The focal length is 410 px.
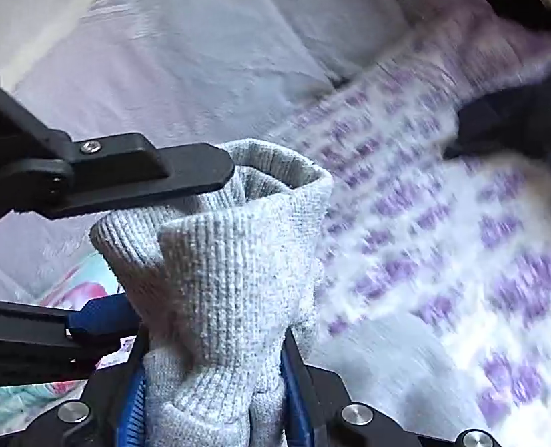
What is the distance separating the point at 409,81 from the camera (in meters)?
0.738

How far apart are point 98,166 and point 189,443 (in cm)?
7.7

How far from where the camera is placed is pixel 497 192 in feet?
1.169

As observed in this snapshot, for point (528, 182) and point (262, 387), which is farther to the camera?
point (528, 182)

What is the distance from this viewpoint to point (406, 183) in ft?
1.718

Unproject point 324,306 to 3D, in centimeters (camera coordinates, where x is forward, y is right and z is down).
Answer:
(37.4, 4.6, 7.6)

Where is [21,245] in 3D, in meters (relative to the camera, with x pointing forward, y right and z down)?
(0.920, -0.651, 0.055)

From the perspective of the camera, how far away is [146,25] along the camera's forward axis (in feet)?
2.720

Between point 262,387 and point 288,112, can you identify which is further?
point 288,112

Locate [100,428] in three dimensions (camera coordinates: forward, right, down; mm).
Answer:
(76, -37, 45)

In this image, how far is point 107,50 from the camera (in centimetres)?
84.2

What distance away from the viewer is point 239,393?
9.2 centimetres

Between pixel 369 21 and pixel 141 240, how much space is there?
35.09 inches

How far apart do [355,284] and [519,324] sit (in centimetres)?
18.1

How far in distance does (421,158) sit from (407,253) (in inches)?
9.58

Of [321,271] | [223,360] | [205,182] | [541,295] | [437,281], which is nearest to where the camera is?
[223,360]

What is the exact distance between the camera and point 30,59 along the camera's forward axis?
83.3 centimetres

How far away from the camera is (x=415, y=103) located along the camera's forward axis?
70.9cm

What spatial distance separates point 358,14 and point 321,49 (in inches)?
4.99

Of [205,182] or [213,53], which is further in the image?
[213,53]

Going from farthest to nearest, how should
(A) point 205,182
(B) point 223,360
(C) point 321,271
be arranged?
1. (C) point 321,271
2. (A) point 205,182
3. (B) point 223,360

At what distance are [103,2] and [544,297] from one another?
100.7 cm

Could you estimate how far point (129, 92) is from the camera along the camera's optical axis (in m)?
0.867
